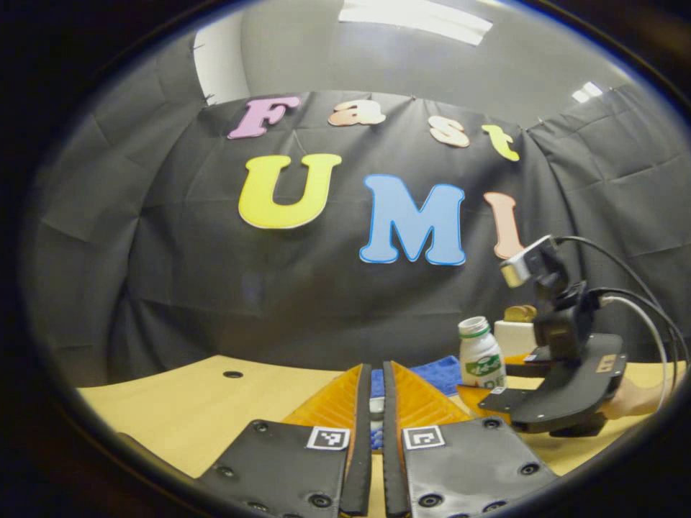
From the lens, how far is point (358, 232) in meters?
0.71

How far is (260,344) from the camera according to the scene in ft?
2.18

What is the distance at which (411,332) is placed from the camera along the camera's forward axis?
65.5 cm

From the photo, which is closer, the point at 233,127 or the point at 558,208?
the point at 558,208

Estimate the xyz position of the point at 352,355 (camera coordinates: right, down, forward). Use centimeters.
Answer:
(1.3, 33.0, 65.1)

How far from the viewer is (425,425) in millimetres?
64

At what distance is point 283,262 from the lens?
2.284 feet

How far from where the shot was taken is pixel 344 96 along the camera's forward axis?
2.877 feet

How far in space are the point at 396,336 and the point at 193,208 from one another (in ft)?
2.84

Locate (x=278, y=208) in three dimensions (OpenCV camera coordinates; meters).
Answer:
(-0.221, -0.184, 0.714)

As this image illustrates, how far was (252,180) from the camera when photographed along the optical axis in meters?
0.74

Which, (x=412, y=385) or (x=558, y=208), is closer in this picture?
(x=412, y=385)

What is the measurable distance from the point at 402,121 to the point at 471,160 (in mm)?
357

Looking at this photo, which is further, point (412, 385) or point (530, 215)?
point (530, 215)

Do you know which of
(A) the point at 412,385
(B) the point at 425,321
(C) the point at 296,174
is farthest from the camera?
(C) the point at 296,174

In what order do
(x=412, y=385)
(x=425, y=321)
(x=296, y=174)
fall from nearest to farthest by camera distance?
(x=412, y=385), (x=425, y=321), (x=296, y=174)

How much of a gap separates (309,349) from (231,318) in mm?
278

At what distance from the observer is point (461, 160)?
77.4 centimetres

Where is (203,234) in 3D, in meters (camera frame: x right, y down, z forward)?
(-0.500, -0.096, 0.694)

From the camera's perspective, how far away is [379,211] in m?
0.72

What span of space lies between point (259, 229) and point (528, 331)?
86.9cm

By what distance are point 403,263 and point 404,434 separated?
65.5 centimetres

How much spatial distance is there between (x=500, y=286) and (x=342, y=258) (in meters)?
0.55
